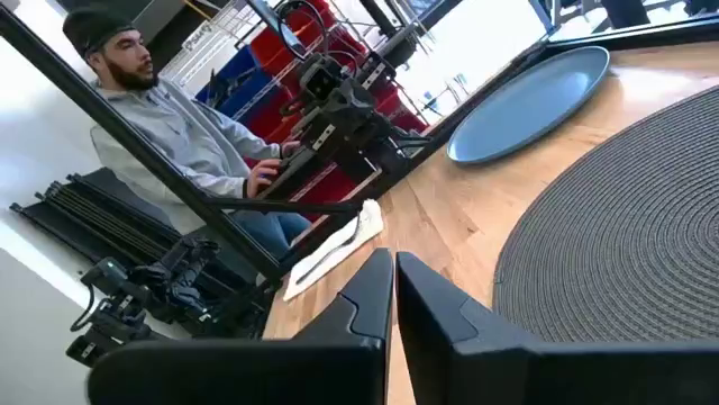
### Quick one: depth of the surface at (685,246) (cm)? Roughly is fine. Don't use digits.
twenty-four centimetres

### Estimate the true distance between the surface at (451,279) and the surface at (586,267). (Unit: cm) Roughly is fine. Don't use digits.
fourteen centimetres

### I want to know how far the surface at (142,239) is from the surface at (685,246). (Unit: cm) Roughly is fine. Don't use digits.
two hundred thirty-three centimetres

